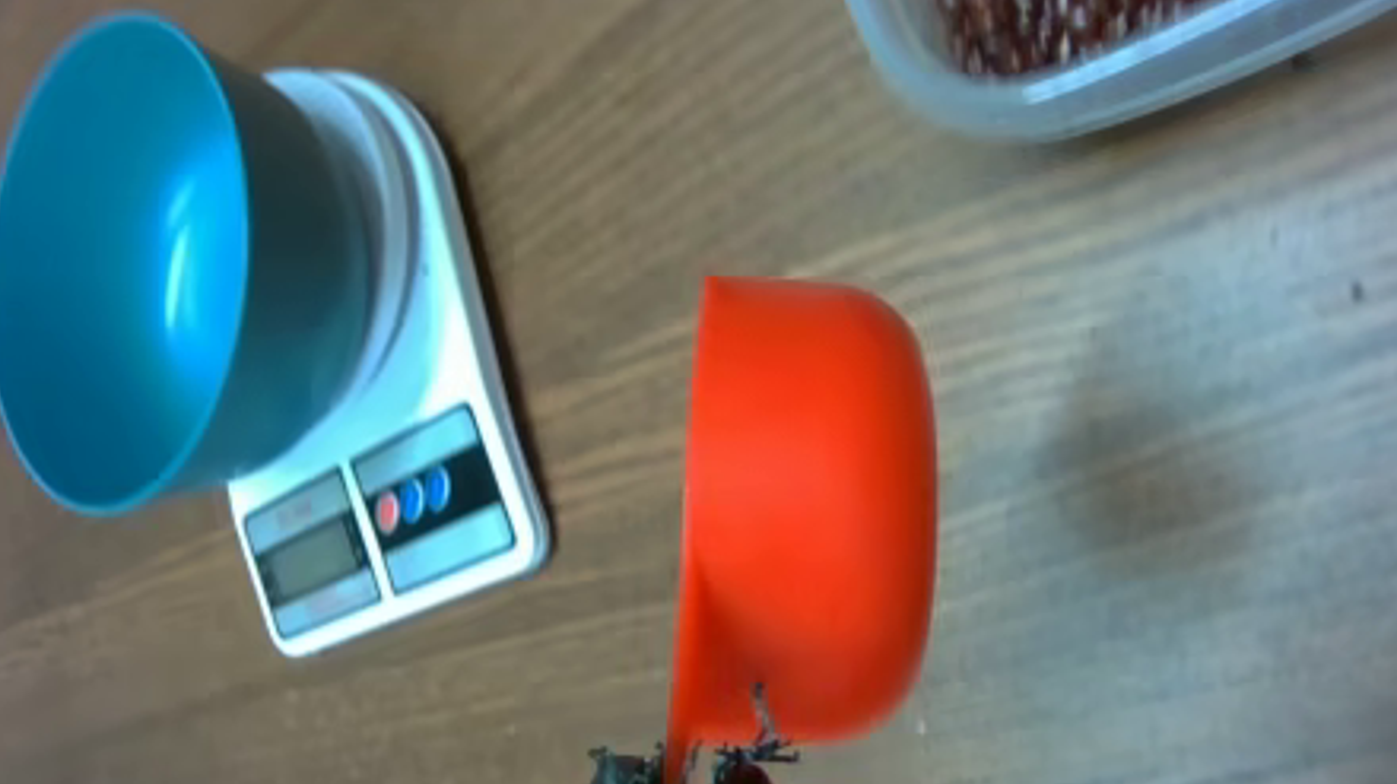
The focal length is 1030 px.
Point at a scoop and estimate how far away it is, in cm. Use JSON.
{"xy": [849, 664], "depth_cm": 10.5}
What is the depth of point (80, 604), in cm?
54.5
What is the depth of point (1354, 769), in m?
0.237
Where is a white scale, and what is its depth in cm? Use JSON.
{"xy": [388, 518], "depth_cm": 38.9}
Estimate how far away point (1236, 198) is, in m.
0.254
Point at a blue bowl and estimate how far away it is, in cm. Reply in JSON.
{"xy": [179, 268], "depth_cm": 41.6}
